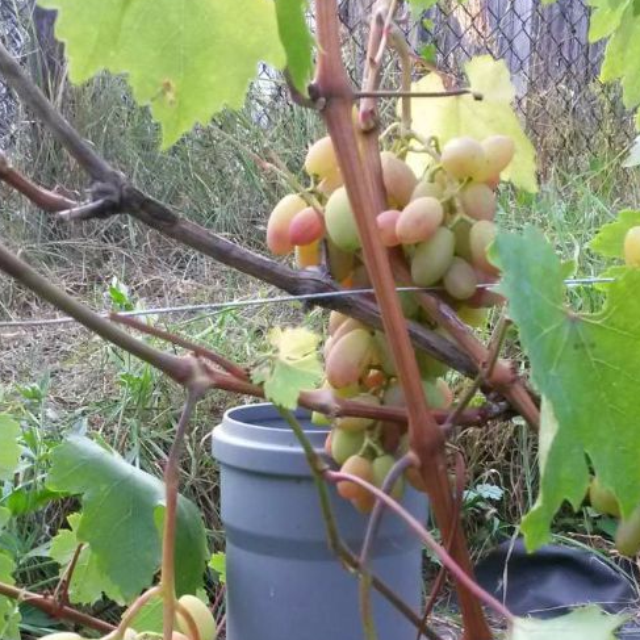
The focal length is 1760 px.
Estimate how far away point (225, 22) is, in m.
0.809
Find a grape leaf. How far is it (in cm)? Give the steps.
Pixel: (593, 371)
Edges: (539, 230), (623, 500)
Apparent size = √((623 − 539)² + (500 − 230)²) = 283 px
Real size ≈ 12.8 cm
Distance = focal length × real size ÷ apparent size = 1760 × 12.8 ÷ 283 = 79.6 cm
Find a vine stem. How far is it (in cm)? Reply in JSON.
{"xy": [375, 255], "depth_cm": 86.9}
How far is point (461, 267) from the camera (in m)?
0.928
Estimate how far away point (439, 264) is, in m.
0.918
